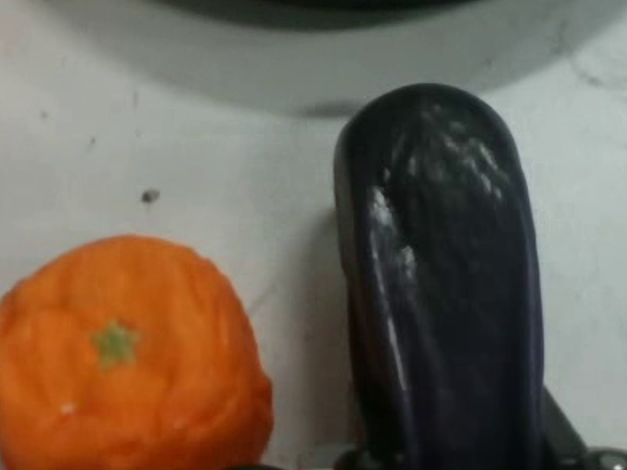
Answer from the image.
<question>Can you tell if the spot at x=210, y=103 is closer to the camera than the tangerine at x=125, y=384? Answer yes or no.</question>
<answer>No</answer>
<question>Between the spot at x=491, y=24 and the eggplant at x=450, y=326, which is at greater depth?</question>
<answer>The spot at x=491, y=24</answer>
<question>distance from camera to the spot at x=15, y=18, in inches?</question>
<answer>About 10.5 inches</answer>
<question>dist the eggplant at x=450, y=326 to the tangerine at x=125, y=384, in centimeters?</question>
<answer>About 6.1 centimeters</answer>
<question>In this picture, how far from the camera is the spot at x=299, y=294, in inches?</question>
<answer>About 9.4 inches</answer>
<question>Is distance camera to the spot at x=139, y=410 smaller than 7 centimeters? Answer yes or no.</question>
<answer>No</answer>
